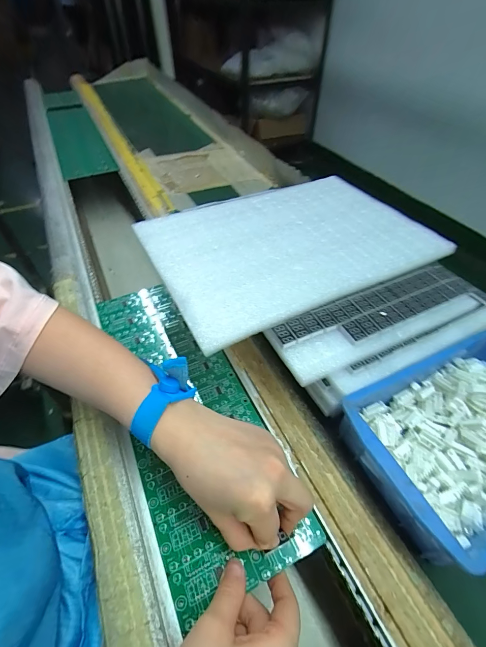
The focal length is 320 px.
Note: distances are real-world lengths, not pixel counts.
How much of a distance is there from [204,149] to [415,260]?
26.13 inches

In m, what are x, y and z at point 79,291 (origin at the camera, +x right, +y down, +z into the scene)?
(-0.233, -0.045, 0.449)

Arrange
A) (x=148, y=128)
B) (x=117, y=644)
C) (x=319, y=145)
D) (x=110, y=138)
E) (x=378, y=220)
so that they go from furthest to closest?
(x=319, y=145) → (x=148, y=128) → (x=110, y=138) → (x=378, y=220) → (x=117, y=644)

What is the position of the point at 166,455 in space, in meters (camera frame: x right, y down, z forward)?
(-0.056, 0.097, 0.230)

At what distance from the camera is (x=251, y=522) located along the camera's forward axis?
0.685ft

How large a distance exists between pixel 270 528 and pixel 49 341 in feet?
0.754

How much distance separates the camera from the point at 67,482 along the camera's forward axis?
16.27 inches

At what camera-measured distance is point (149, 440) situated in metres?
0.235

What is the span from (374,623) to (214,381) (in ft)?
0.784

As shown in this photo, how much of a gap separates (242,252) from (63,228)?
392 millimetres

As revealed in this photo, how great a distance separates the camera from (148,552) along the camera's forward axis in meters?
0.251

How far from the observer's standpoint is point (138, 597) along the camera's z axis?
230mm

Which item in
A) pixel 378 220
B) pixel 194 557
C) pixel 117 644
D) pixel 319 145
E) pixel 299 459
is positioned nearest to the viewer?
pixel 117 644

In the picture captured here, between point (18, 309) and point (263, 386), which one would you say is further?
point (263, 386)

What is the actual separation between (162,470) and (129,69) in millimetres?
1603

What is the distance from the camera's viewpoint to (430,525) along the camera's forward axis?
0.211 meters

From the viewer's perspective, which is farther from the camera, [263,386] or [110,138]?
[110,138]

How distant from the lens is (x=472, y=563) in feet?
0.643

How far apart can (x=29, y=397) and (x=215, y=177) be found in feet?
3.146

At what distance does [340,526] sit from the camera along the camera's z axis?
259 mm

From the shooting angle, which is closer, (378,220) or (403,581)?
(403,581)

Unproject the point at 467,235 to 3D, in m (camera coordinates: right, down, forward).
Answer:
(1.160, -0.452, 1.625)

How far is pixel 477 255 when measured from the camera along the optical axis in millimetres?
1657
